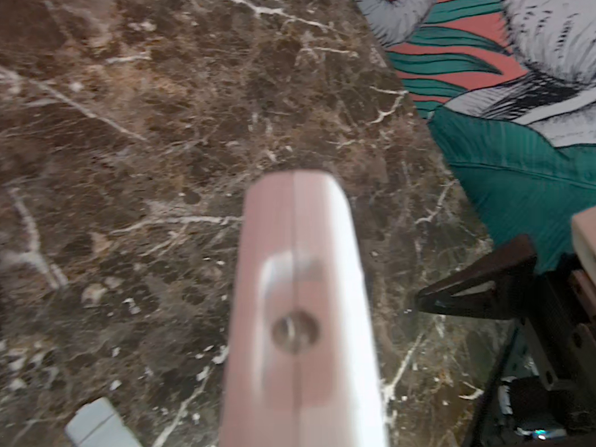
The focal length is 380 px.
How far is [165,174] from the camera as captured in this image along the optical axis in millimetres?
338

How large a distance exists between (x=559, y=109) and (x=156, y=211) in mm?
650

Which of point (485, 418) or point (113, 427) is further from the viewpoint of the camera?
point (485, 418)

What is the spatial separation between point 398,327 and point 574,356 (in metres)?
0.240

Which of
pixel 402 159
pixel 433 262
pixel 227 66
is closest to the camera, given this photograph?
pixel 227 66

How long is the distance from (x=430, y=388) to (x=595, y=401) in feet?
0.859

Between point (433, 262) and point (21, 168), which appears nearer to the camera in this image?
point (21, 168)

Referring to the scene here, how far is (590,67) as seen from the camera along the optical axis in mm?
585

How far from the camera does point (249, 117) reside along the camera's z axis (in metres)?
0.429

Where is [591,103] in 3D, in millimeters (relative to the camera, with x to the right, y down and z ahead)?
(465, -177, 596)

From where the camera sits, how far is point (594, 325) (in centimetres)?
18.9

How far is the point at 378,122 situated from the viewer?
597mm

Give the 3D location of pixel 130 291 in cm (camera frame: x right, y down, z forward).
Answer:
(-12.2, 4.7, 28.3)

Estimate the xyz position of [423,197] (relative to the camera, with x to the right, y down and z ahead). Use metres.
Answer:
(0.196, -0.037, 0.592)

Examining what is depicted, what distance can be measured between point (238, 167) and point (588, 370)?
0.317 m

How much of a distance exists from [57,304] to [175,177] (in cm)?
13.3

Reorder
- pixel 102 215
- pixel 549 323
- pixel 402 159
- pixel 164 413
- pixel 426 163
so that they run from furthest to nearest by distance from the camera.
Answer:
1. pixel 426 163
2. pixel 402 159
3. pixel 102 215
4. pixel 164 413
5. pixel 549 323

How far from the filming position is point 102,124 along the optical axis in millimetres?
323

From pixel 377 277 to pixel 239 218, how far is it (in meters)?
0.187

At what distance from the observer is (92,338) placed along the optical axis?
0.842 ft

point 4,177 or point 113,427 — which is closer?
point 113,427

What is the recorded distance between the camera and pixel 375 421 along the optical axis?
6.3 cm

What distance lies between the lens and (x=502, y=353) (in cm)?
54.2
